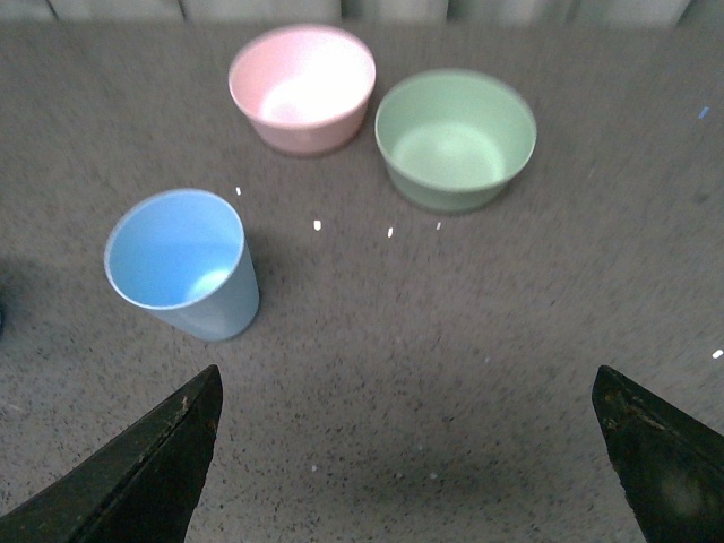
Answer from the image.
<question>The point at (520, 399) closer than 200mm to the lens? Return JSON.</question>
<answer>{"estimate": false}</answer>
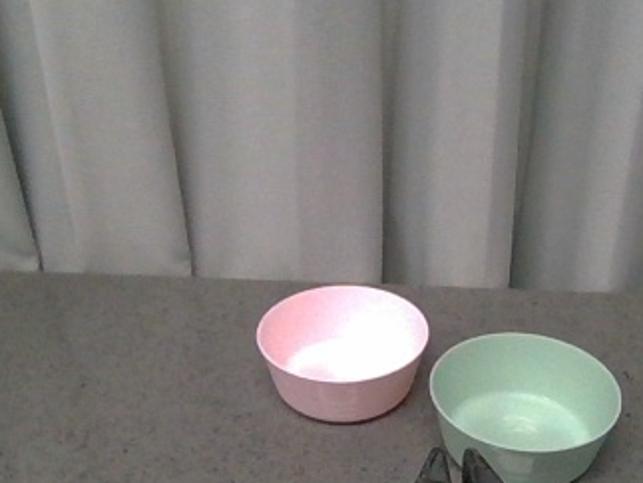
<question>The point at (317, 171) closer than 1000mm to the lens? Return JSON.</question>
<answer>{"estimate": true}</answer>
